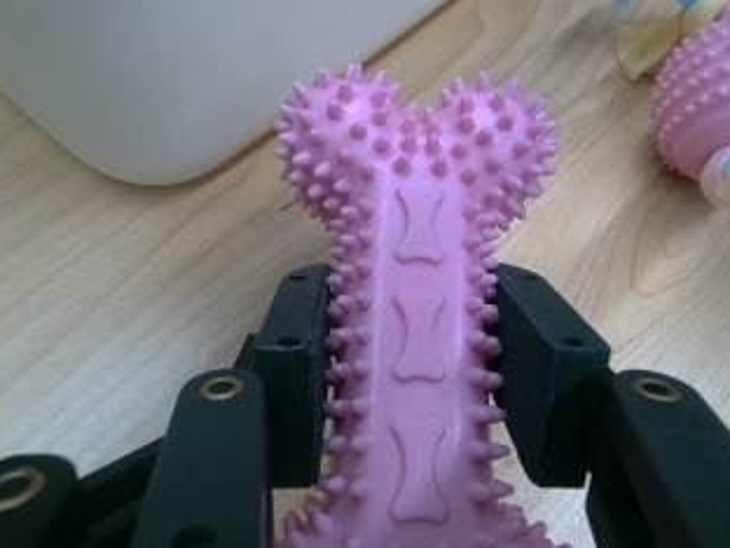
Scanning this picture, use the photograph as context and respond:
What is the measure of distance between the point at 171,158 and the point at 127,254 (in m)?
0.04

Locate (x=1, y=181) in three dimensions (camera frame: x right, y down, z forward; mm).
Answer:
(-125, -32, 171)

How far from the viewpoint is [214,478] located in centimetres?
5.3

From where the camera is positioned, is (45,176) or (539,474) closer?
(539,474)

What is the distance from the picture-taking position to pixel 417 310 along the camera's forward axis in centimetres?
8.4

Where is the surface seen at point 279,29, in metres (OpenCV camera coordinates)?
(-0.024, -0.070, 0.145)

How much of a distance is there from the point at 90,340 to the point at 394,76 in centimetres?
15.1

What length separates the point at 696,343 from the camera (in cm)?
16.8

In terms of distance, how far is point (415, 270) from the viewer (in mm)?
87

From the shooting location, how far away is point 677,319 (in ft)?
0.56

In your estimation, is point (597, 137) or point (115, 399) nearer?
point (115, 399)

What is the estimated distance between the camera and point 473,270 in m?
0.09

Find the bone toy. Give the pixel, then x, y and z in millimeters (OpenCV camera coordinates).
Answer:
[422, 336], at (9, 10, 82)

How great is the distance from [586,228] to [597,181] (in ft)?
0.08

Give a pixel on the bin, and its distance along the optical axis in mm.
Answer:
(155, 76), 124 mm

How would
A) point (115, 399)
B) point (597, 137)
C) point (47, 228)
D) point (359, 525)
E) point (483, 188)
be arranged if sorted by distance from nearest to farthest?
point (359, 525) → point (483, 188) → point (115, 399) → point (47, 228) → point (597, 137)

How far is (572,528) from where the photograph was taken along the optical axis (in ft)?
0.46

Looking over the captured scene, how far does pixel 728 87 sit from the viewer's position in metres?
0.16

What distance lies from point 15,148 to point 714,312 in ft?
0.82
